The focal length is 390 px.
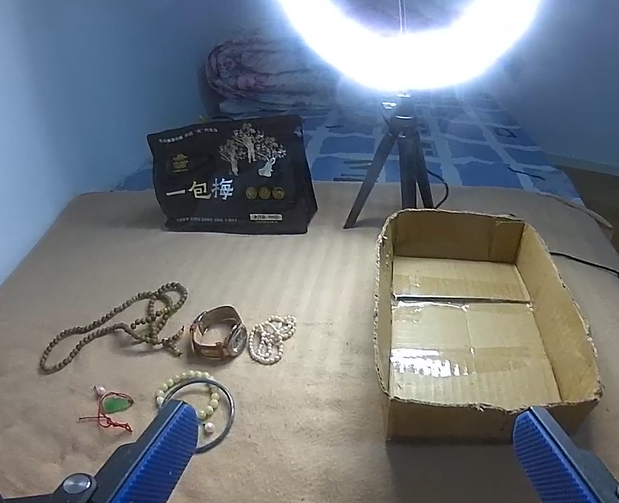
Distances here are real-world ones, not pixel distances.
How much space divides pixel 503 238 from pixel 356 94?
2.835ft

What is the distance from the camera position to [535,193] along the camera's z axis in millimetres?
598

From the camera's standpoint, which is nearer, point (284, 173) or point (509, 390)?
point (509, 390)

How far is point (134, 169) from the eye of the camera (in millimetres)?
916

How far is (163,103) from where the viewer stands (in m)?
1.00

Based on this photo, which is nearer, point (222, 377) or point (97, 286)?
point (222, 377)

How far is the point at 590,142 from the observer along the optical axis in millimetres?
1445

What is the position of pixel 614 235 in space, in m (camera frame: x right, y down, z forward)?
(1.055, -0.086, 1.049)

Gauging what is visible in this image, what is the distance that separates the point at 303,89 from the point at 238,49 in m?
0.25

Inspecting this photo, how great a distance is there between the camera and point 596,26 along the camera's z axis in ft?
3.75

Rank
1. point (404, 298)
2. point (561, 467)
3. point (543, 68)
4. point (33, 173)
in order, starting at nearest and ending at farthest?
1. point (561, 467)
2. point (404, 298)
3. point (33, 173)
4. point (543, 68)

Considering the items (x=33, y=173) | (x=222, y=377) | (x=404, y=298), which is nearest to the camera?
(x=222, y=377)

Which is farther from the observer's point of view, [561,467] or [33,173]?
[33,173]

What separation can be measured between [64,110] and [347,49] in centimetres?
61.4

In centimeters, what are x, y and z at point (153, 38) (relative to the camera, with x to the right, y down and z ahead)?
(-44.4, -59.3, 89.5)

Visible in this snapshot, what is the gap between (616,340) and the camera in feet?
1.03

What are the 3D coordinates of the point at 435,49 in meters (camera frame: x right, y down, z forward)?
(0.128, -0.221, 0.361)

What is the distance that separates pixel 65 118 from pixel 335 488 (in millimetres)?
814

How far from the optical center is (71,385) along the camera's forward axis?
1.121 feet

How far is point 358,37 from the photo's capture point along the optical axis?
383 mm

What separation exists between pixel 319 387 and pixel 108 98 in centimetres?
82.7

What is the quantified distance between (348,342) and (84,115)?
2.466 ft

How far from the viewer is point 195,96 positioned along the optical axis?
117.0 centimetres
